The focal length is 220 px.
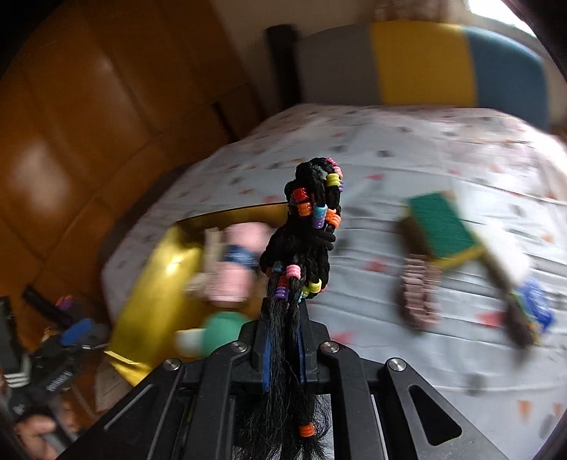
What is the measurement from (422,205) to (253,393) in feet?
0.899

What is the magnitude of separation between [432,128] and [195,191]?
0.666m

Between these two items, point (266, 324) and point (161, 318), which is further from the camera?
point (161, 318)

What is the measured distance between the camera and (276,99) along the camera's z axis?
1.204 meters

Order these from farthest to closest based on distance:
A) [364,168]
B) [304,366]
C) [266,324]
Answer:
[364,168]
[266,324]
[304,366]

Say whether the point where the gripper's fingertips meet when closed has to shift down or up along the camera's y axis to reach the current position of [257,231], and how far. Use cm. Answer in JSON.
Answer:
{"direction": "up", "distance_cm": 5.7}

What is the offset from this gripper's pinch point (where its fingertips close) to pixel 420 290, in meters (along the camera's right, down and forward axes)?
(0.139, 0.008, 0.056)

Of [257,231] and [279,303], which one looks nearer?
[279,303]

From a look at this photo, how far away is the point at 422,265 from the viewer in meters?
0.200

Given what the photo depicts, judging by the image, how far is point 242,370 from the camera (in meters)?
0.069

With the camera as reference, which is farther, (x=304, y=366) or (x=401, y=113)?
(x=401, y=113)

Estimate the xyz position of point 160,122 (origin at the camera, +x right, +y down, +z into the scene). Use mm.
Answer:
(-583, -600, 801)

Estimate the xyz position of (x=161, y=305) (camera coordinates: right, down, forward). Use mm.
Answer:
(-201, 98, 315)

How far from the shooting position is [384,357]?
0.172 meters

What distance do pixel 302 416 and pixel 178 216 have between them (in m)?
0.527

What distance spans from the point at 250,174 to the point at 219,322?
1.208ft

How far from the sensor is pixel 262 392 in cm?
6.5

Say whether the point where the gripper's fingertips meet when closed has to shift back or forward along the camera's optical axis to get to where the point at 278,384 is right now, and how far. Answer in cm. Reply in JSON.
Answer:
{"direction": "back", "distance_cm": 5.2}

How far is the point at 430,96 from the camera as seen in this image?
1.662 feet

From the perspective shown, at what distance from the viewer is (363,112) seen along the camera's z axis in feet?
1.723

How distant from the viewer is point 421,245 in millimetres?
222

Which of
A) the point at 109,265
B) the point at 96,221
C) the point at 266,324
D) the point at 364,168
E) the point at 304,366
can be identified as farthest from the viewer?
the point at 96,221

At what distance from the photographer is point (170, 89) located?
2.518 feet

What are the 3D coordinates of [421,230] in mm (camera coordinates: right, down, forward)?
(162, -19, 216)

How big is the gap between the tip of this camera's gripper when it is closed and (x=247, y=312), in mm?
136

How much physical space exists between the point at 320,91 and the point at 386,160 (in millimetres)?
645

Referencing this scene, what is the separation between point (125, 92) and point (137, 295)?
3.109 feet
